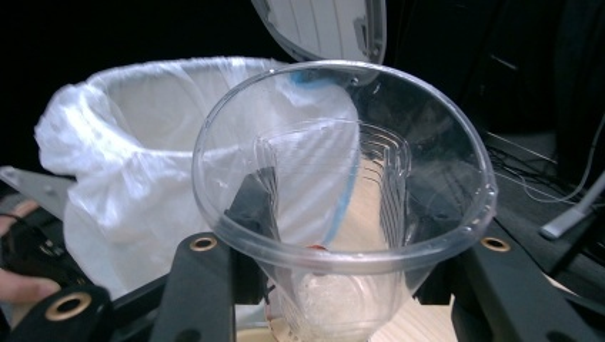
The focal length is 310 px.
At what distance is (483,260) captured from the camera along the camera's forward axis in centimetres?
6.4

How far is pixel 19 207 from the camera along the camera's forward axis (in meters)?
0.286

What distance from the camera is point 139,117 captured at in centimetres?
30.8

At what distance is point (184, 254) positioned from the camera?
0.222 ft

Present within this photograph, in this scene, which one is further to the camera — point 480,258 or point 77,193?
point 77,193

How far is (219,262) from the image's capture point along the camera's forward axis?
0.215ft

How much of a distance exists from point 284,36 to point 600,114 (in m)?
1.994

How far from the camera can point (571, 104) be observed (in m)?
1.664

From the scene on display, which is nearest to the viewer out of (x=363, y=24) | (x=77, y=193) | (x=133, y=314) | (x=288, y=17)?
(x=133, y=314)

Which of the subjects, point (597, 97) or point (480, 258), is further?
point (597, 97)

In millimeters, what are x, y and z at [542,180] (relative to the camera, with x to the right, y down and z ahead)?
(1559, 63, 1990)

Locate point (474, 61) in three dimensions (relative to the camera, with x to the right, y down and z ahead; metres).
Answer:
(0.805, -0.509, 1.440)

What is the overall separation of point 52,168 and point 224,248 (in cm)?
20.7

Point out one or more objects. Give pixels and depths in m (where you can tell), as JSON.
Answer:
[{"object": "bag", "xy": [130, 143], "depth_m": 0.182}, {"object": "cup", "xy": [343, 177]}]

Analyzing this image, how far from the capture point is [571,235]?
1.560 metres

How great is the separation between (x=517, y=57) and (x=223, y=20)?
142.5 cm

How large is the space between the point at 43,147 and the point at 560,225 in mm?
2038

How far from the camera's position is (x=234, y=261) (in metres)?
0.070
